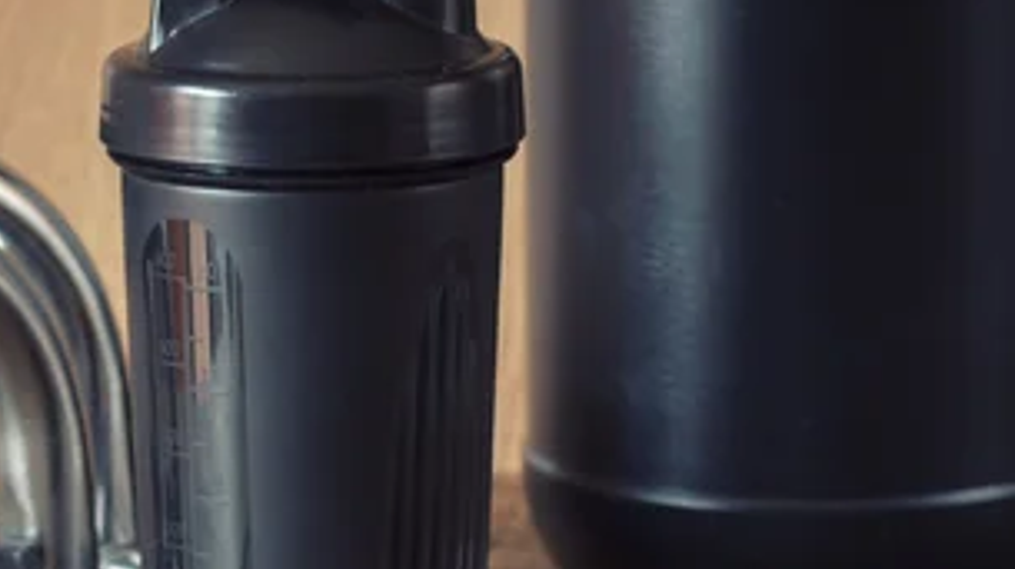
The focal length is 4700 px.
The distance from the camera to the shaker bottle lid located at (317, 41) is 104.6 cm.
The camera is separated from the black plastic shaker bottle located at (311, 354) by 106.4 cm.
The depth at the spot at (707, 214) is 127.0 cm.
Judging by eye, the spot at (723, 241) is 127.0 cm from the camera.
Measured from the camera, the spot at (178, 254) is 107.2 cm away.
The spot at (371, 410) sits 106.8 cm from the camera.
The real-world distance between the black plastic shaker bottle located at (311, 354) and the shaker bottle lid located at (317, 41) is approximately 7.2 cm.
